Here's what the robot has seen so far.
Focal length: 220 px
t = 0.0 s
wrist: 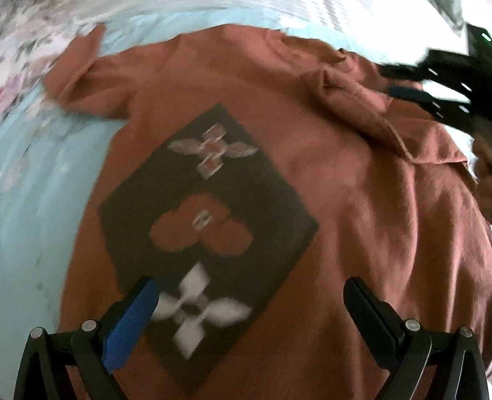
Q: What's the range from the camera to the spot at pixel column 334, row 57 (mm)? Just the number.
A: 307
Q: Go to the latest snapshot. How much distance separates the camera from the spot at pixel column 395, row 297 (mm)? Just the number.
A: 148
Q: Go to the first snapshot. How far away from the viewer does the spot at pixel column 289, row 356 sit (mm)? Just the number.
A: 117
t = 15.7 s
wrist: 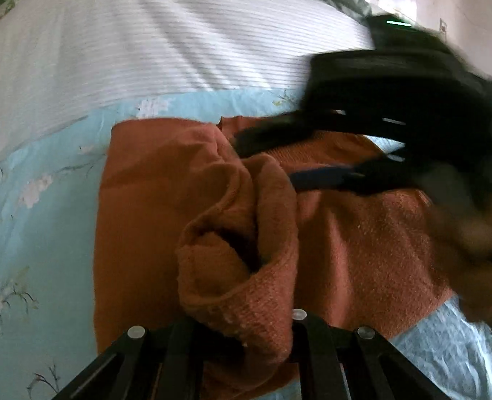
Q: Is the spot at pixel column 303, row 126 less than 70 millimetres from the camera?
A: no
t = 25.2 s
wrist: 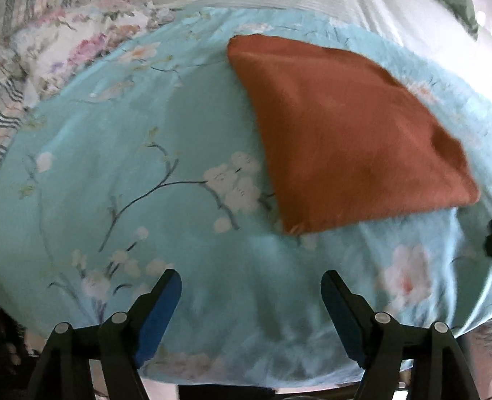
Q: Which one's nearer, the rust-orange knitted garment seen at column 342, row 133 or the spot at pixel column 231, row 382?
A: spot at pixel column 231, row 382
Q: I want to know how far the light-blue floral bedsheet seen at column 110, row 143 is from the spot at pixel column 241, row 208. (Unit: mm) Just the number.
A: 145
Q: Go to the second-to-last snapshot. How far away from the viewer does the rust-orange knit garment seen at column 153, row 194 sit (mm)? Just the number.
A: 176
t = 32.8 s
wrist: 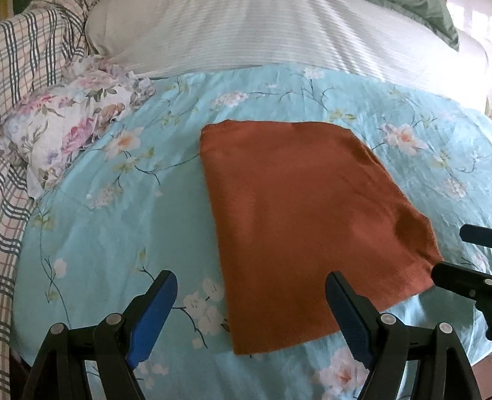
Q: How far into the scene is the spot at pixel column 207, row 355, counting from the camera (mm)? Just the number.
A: 160
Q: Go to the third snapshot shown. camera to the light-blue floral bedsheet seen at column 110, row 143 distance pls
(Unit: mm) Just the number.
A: 182
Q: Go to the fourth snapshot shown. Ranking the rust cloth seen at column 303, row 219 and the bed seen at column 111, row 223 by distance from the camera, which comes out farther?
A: bed
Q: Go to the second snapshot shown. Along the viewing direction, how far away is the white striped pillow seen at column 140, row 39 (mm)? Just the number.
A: 280
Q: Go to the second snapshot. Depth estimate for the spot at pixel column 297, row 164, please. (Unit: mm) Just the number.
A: 231
